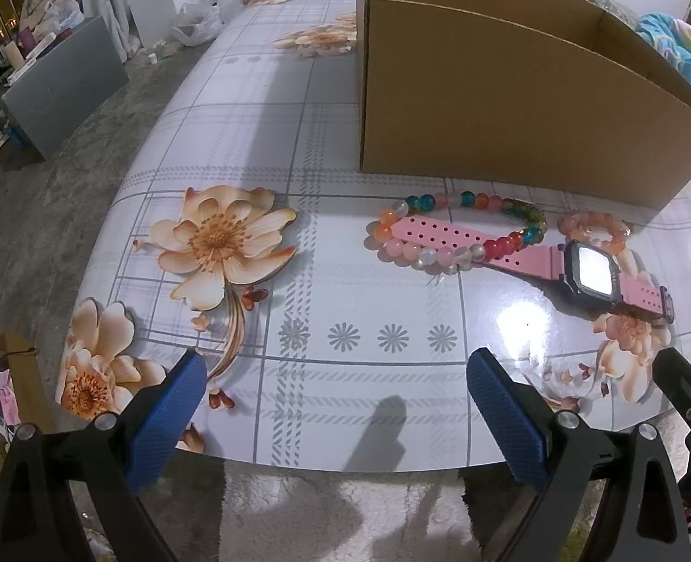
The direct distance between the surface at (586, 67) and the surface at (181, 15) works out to 178.6 centimetres.
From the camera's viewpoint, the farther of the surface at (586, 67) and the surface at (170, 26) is the surface at (170, 26).
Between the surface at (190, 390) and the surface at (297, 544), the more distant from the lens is the surface at (297, 544).
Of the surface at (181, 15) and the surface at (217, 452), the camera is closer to the surface at (217, 452).
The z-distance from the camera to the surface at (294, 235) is 17.9 centimetres.
